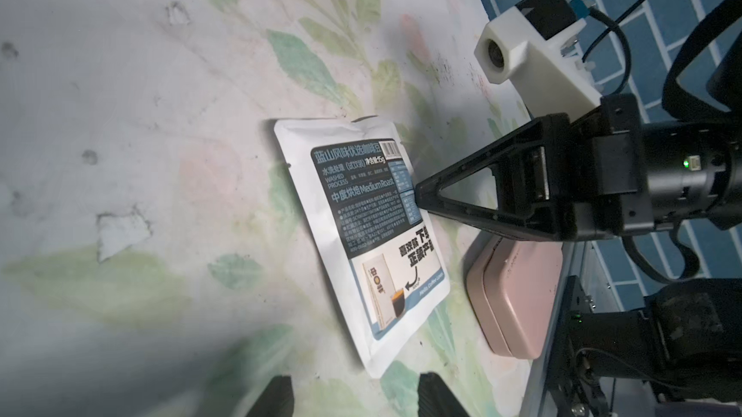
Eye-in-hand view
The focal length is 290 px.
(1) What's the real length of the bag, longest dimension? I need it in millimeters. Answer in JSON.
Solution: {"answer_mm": 122}
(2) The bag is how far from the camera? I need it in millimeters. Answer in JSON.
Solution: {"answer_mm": 160}
